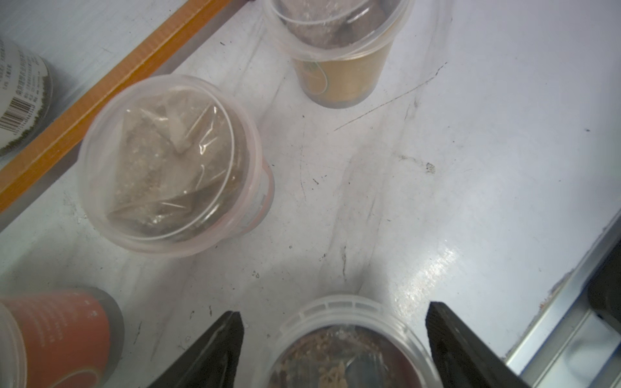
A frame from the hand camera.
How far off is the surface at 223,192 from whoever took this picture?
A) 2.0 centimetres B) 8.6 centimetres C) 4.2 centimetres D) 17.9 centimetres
B)
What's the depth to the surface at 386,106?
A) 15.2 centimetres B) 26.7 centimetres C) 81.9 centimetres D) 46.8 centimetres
A)
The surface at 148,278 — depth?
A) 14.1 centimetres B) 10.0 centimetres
A)
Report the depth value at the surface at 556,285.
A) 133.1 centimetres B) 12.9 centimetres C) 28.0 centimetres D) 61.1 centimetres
B)
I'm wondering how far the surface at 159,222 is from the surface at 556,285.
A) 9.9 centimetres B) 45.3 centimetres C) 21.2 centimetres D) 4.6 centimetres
C)
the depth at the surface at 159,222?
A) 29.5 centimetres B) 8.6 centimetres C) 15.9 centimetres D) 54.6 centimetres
B)
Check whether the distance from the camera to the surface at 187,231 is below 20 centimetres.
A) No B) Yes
B)
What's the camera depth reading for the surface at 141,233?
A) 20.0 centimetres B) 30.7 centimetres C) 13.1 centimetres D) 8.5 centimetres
D)
